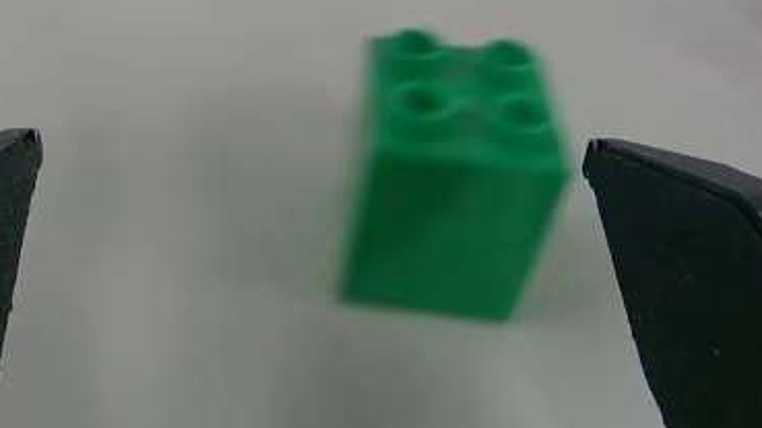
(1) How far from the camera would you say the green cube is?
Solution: The camera is 127 mm from the green cube.
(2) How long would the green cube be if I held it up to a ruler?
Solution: I make the green cube about 48 mm.
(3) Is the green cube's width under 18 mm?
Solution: Nope
